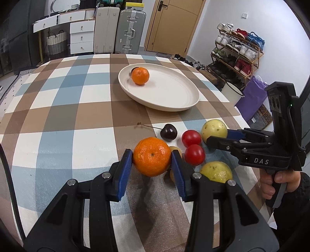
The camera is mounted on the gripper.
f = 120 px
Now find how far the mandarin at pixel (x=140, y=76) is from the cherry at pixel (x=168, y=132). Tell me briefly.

Roughly 185 mm in a straight line.

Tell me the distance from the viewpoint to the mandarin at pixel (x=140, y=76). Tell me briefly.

318 mm, roughly.

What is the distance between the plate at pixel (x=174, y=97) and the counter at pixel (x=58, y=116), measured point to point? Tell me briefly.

315 mm or so.

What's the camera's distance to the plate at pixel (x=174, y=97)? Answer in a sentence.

The plate at pixel (x=174, y=97) sits about 345 mm away.

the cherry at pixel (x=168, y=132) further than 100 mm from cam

Yes

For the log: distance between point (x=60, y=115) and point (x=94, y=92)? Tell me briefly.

Just about 113 mm.

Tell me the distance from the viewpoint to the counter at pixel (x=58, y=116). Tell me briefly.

Estimated at 206 mm.

